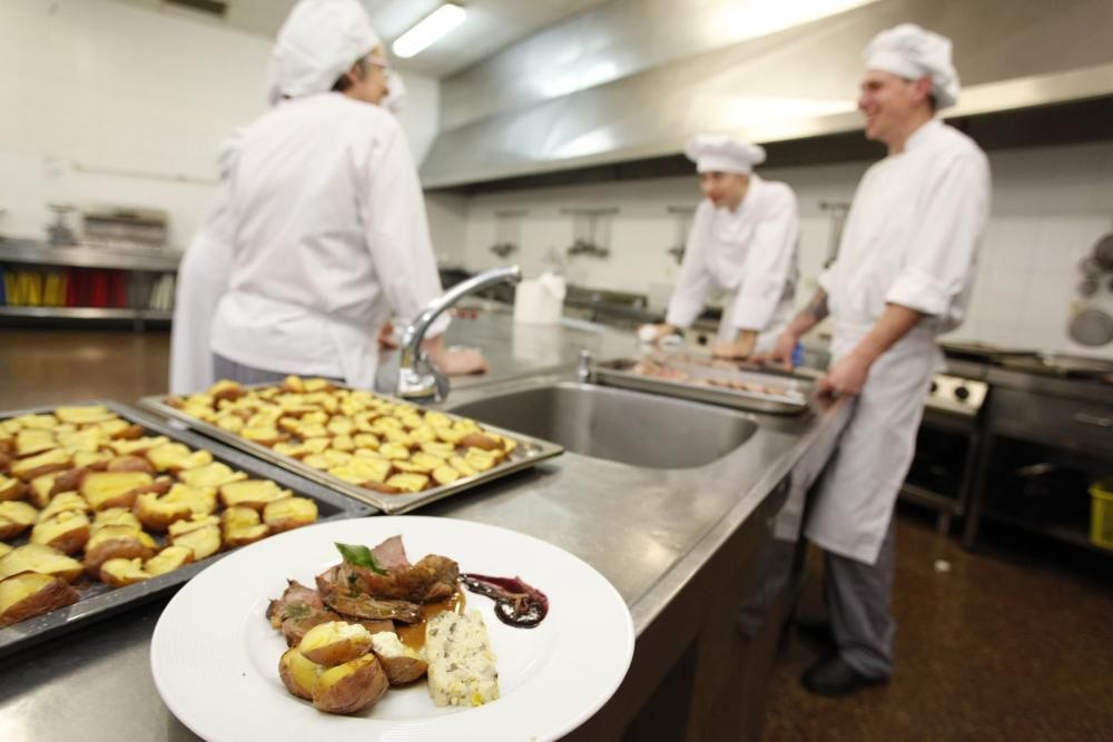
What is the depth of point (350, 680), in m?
0.375
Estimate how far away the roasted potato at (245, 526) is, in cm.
60.6
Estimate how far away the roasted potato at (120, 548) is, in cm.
53.5
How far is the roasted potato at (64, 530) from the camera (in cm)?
55.8
